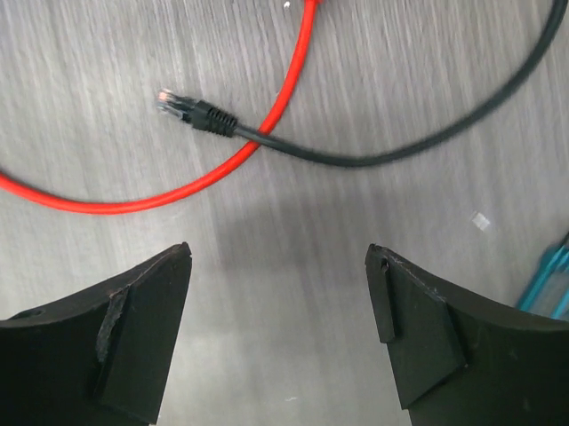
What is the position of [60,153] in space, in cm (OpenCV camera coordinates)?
(-12.3, -3.2, 18.8)

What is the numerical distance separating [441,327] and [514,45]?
0.598 feet

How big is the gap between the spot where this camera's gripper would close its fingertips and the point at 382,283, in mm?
45

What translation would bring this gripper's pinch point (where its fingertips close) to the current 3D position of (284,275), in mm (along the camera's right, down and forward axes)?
(2, 17, 43)

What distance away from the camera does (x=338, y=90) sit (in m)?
0.188

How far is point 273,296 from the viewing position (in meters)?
0.193

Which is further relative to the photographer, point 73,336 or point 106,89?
point 106,89

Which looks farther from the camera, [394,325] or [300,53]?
[300,53]

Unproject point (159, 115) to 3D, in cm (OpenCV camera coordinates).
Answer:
(-6.8, -5.2, 18.8)

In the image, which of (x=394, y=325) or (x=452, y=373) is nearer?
(x=452, y=373)

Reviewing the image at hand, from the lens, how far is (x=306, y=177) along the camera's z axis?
190 millimetres

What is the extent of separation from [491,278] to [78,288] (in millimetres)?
231

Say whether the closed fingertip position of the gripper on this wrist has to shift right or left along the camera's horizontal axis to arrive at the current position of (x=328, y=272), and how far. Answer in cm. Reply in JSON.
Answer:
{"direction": "right", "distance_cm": 2.6}

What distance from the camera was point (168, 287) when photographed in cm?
12.0

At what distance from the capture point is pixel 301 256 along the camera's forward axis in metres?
0.192

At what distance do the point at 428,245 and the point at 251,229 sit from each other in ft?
0.325

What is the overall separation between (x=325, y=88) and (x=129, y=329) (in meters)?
0.152

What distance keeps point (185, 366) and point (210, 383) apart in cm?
1.7

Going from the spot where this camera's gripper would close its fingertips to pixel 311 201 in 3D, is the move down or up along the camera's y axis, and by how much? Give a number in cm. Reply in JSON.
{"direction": "up", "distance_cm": 2.4}

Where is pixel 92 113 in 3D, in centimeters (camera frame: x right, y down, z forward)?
(-10.5, -5.4, 18.7)

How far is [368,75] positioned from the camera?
0.617 ft

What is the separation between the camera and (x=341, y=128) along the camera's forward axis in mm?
189

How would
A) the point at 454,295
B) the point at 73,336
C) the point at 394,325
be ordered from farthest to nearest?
the point at 394,325 → the point at 454,295 → the point at 73,336

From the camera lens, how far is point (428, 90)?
7.43 inches

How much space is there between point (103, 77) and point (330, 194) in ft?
0.454

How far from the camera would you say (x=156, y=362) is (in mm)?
110

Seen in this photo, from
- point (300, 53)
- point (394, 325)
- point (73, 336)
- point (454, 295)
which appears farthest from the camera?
point (300, 53)
